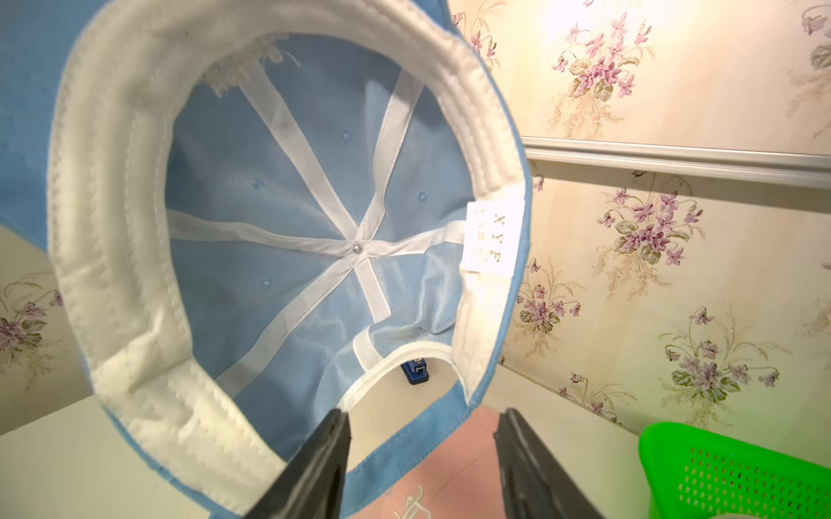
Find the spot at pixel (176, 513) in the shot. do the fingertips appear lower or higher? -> In the shot, the fingertips appear higher than the spot at pixel (176, 513).
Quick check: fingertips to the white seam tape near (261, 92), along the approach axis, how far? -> Close to 9.6 cm.
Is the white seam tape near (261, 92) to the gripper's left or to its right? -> Easy: left.
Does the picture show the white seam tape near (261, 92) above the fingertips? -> Yes.
